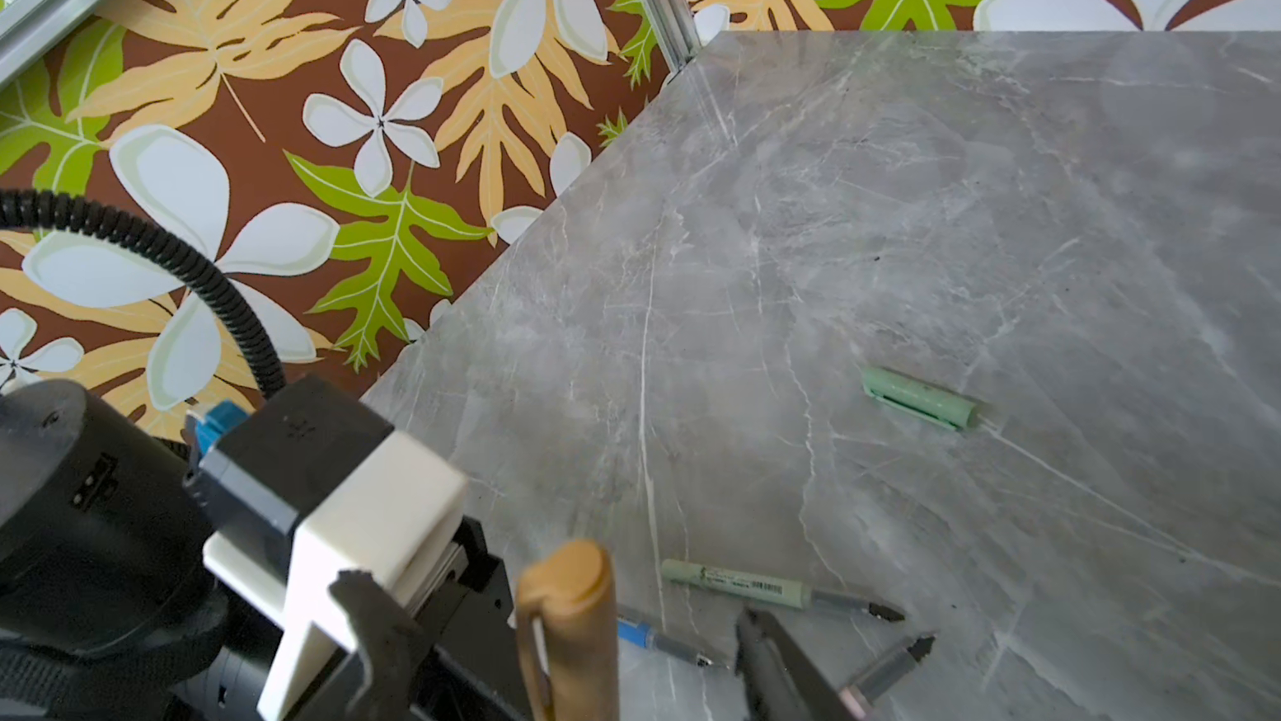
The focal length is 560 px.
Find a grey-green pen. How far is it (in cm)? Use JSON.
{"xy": [758, 586], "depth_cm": 29.3}
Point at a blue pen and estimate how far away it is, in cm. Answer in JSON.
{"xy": [637, 631], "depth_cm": 31.4}
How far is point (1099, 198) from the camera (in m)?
0.327
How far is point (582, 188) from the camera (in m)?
0.657
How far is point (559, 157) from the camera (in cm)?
73.8
